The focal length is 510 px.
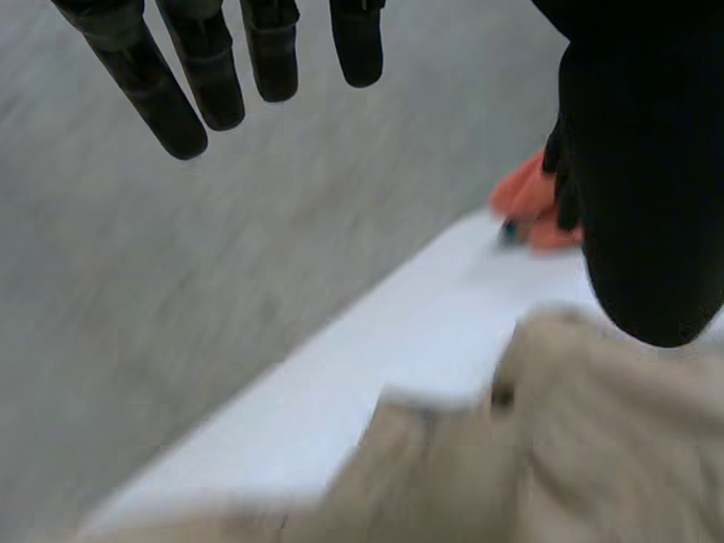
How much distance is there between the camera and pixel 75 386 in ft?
1.821

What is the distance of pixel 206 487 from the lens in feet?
1.620

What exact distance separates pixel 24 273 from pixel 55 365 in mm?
102

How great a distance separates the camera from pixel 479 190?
1.015m

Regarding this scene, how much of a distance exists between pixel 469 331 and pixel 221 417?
32.4 cm

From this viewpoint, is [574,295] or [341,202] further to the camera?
[341,202]

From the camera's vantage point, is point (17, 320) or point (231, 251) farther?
point (231, 251)

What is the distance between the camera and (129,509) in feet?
1.716

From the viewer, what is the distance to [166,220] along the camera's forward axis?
24.76 inches

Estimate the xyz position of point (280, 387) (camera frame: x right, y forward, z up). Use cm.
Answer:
(-9.9, 62.8, -14.2)

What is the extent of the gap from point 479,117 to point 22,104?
2.551 ft

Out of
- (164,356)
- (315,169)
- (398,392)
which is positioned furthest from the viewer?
(315,169)

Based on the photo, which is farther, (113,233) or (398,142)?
(398,142)

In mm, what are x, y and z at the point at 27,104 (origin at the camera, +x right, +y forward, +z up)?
(-355, 538, 178)

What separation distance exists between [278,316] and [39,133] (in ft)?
1.169

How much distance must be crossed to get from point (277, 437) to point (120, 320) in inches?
9.14

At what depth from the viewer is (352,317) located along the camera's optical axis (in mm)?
734

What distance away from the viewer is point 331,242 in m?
0.782

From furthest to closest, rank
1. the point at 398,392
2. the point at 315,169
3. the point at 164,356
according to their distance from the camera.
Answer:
the point at 315,169
the point at 164,356
the point at 398,392

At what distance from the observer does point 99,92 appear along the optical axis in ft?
1.915

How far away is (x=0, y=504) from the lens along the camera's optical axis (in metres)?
0.509

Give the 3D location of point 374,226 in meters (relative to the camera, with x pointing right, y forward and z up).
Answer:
(0.020, 0.836, 0.074)

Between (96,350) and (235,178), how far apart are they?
0.275 meters
